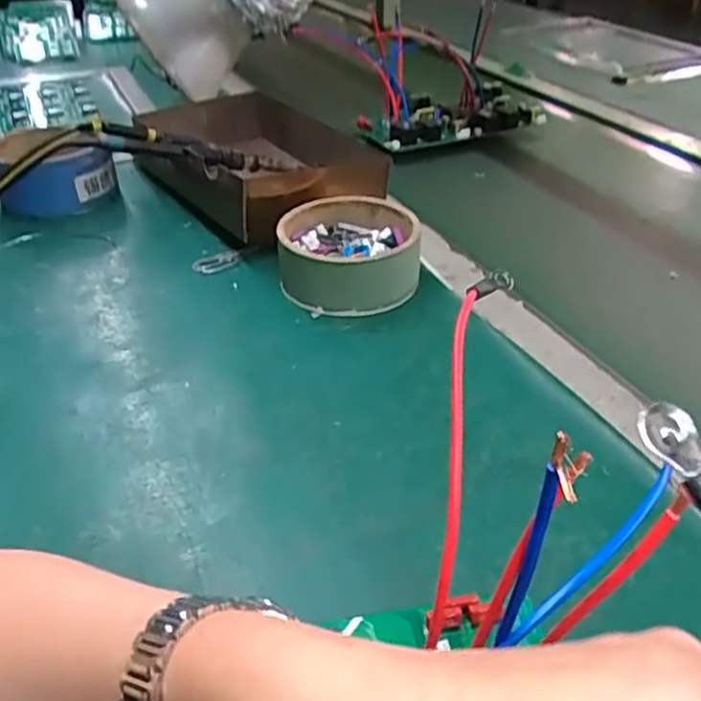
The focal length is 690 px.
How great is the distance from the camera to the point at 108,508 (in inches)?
16.05

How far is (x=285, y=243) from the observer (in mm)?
590

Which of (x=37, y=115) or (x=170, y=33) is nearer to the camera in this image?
(x=170, y=33)

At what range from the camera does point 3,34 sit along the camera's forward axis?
4.163ft

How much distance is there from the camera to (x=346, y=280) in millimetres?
556

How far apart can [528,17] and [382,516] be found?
1636mm

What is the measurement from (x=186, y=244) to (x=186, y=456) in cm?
29.9

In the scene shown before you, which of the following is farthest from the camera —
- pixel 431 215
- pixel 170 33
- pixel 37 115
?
pixel 37 115

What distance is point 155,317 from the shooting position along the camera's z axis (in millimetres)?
568

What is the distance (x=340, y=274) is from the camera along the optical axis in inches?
21.78

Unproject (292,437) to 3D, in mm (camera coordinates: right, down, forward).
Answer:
(-39, 58, 461)

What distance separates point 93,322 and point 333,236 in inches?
8.66

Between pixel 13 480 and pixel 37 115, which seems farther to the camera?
pixel 37 115

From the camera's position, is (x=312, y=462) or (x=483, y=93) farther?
(x=483, y=93)

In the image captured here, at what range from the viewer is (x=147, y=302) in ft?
1.930

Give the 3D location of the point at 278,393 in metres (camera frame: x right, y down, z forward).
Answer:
(-0.052, 0.031, 0.500)

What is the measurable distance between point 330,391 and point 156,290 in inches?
8.02

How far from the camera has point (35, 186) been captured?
71.3cm

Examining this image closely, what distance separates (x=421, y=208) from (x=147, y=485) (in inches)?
20.05

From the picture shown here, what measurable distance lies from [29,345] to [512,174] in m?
0.567

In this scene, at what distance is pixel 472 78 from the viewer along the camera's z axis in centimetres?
97.3

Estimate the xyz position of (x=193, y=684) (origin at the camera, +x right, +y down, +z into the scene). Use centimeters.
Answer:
(-3.9, 8.4, 17.3)

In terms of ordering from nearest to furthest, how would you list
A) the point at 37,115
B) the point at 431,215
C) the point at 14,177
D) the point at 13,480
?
1. the point at 13,480
2. the point at 14,177
3. the point at 431,215
4. the point at 37,115
